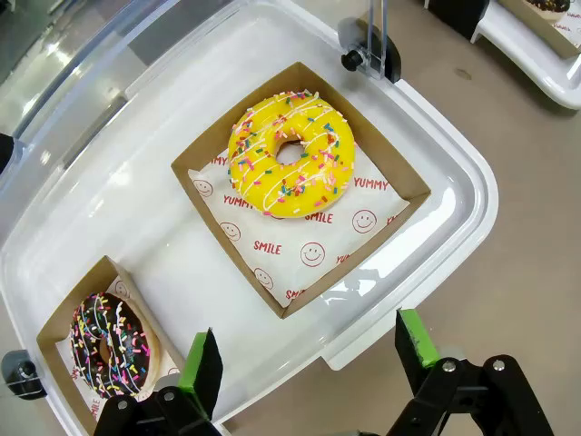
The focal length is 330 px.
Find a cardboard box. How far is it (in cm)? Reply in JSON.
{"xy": [297, 77], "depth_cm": 24.1}
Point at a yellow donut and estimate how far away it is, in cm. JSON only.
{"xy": [295, 190], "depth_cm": 21.4}
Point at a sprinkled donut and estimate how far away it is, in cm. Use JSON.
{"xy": [107, 331], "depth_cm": 22.1}
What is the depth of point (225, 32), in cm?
28.3
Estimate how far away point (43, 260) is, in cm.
29.1
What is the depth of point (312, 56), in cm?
26.4
